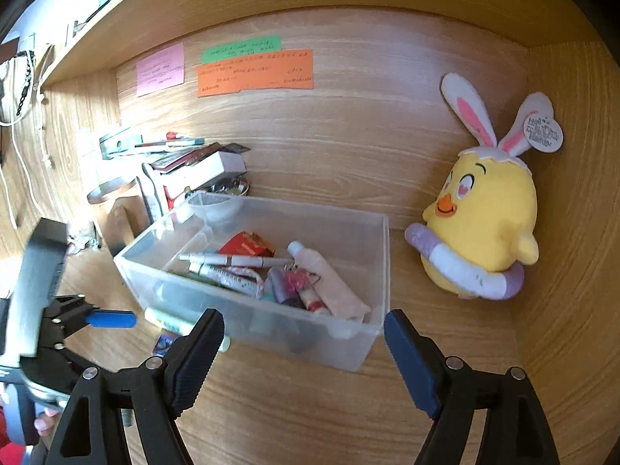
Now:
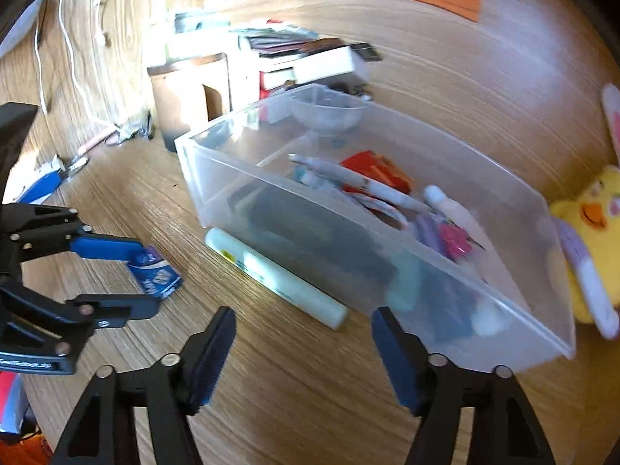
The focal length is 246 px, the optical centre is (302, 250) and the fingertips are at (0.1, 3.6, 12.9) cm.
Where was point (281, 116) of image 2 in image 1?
[187, 216]
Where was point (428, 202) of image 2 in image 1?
[290, 254]
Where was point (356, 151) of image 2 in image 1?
[234, 233]
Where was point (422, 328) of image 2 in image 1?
[281, 344]
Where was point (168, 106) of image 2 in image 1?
[106, 225]
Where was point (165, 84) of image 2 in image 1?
[101, 210]
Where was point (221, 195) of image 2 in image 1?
[146, 289]
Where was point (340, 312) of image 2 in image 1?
[226, 341]
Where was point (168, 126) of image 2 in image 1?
[110, 241]
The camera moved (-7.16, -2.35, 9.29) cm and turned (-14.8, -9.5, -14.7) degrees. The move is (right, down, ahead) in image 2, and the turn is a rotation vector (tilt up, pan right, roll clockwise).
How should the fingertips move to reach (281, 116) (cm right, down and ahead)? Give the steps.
Match in image 1: (187, 216)
Lens distortion: too large to triangulate
Depth ≈ 19.2 cm
Right of the camera ≈ -1.8 cm
Down from the camera ≈ -11.8 cm
Offset = (right, down, depth) − fingertips = (-1.8, -11.8, 19.2) − (0.1, 3.6, 12.9) = (-1.9, -15.4, 6.3) cm
Is that point where the fingertips would close? no
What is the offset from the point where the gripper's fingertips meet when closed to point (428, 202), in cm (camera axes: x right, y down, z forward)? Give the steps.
Match in image 1: (290, 254)
Lens distortion: too large to triangulate
Depth ≈ 20.0 cm
Right of the camera ≈ 11.4 cm
Down from the camera ≈ -4.4 cm
Offset = (right, down, depth) − fingertips = (11.4, -4.4, 20.0) − (0.1, 3.6, 12.9) = (11.3, -8.0, 7.1) cm
Is that point where the fingertips would close? no
